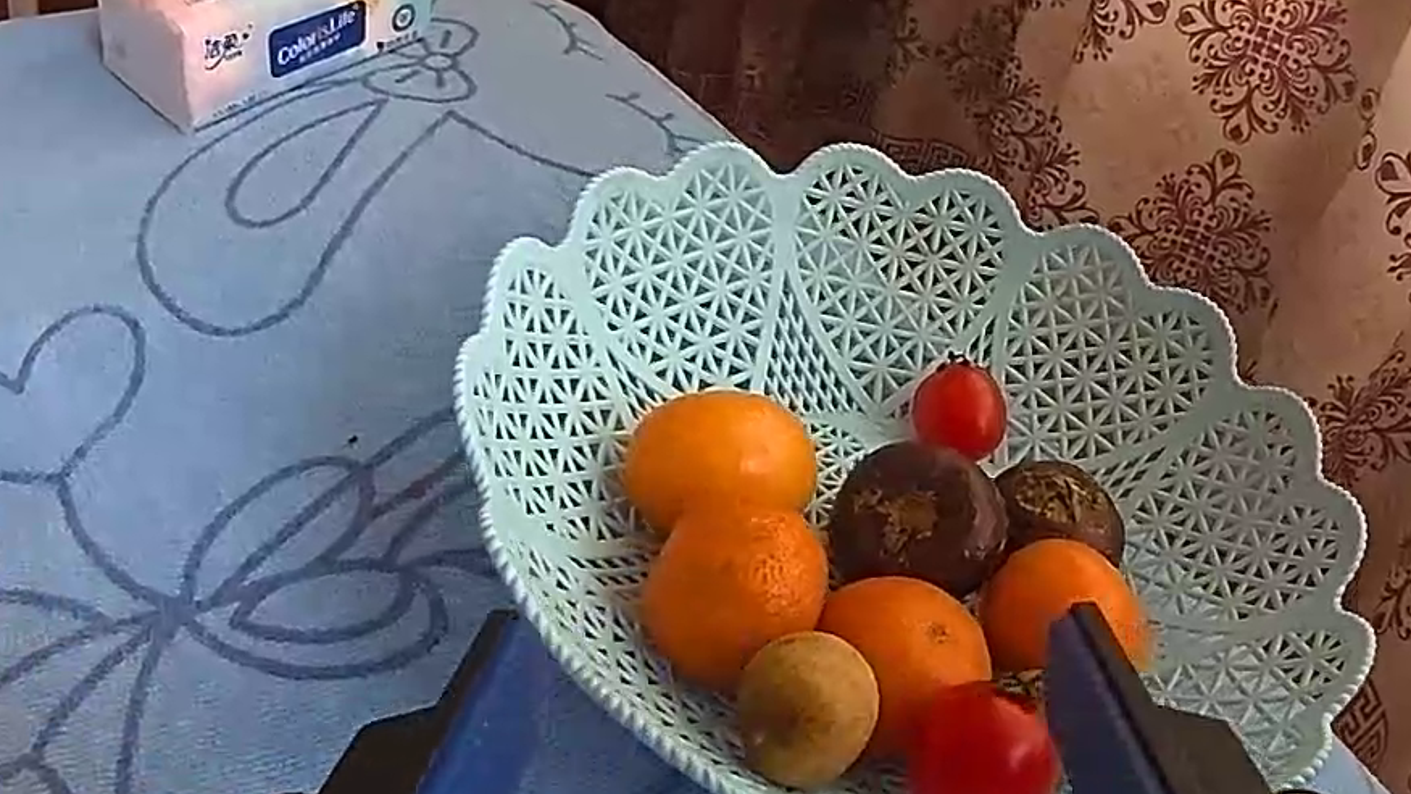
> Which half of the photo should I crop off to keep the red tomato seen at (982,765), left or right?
Left.
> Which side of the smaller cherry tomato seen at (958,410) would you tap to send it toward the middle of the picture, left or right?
Right.
